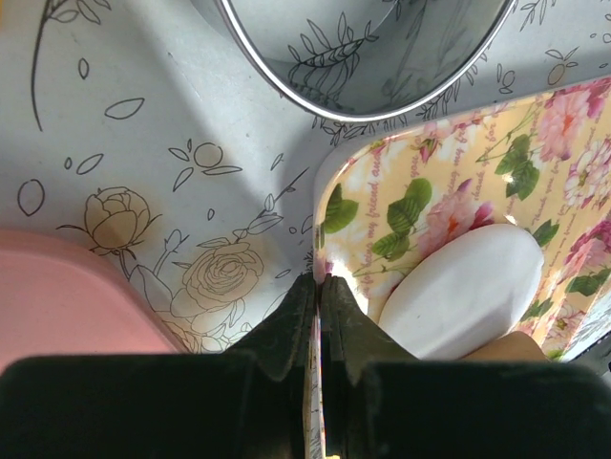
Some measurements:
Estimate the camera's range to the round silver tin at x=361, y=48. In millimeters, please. 114 millimeters.
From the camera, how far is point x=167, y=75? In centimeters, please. About 9.8 centimeters.
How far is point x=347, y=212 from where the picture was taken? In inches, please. Estimated at 5.5 inches.
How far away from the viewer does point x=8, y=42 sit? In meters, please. The depth is 0.083 meters.
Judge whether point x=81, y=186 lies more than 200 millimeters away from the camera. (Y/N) N
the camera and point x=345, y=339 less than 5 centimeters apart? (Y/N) N
